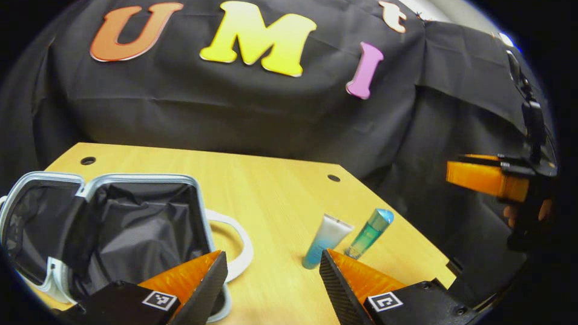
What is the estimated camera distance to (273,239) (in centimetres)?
33.4

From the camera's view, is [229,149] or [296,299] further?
[229,149]

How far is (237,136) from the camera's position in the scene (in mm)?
654

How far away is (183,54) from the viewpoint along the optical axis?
1.469 ft

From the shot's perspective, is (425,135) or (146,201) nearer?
(146,201)

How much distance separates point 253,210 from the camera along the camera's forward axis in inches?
15.69

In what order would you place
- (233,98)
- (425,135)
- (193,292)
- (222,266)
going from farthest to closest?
(425,135)
(233,98)
(222,266)
(193,292)

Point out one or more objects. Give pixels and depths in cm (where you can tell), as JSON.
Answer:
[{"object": "wooden table", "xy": [268, 196], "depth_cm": 47.0}, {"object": "white handle", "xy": [247, 246]}, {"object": "teal bottle", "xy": [370, 232], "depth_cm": 29.7}, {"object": "small suitcase", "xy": [104, 226]}, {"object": "white-to-blue tube", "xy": [325, 241]}]

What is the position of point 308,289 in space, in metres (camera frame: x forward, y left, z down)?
(0.238, -0.033, 0.221)

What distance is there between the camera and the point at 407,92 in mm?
783

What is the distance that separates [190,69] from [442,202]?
4.266ft

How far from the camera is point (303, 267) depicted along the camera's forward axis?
0.927 ft

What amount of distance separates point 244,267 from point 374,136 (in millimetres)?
821

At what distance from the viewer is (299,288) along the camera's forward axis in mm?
236

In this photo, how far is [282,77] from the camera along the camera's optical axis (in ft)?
1.97

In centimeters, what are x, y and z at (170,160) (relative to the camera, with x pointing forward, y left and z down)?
(49.8, 35.0, -1.2)

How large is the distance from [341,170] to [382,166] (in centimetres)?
24.0

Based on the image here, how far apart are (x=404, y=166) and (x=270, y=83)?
743mm
